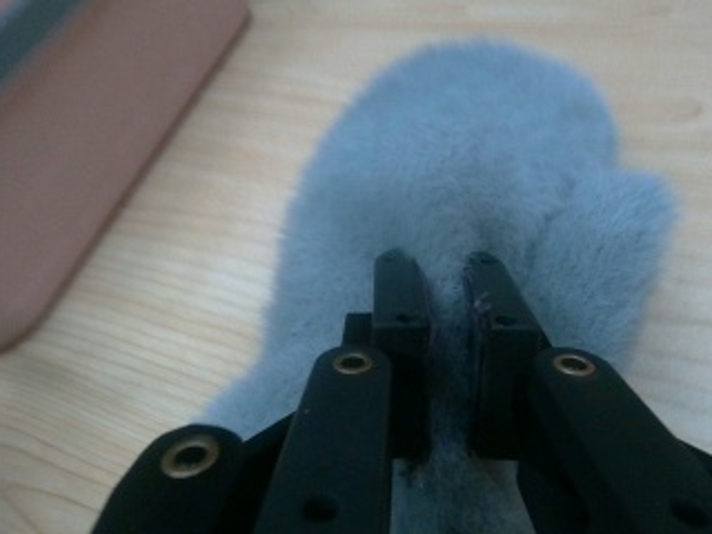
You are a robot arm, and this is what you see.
1. What is the distance between the camera and pixel [481, 203] in cm? Use a full sentence.
Pixel [481, 203] is at a depth of 13 centimeters.
2. Checking: how far is pixel [523, 397] from my camera right now in cm? Use a full sentence.
The estimated depth of pixel [523, 397] from the camera is 7 centimeters.
3. When you look at this picture and think about how far things are from the camera, which would you say is nearer, pixel [310, 103] or pixel [488, 495]? Use a full sentence.
Checking pixel [310, 103] against pixel [488, 495], the one with less depth is pixel [488, 495].
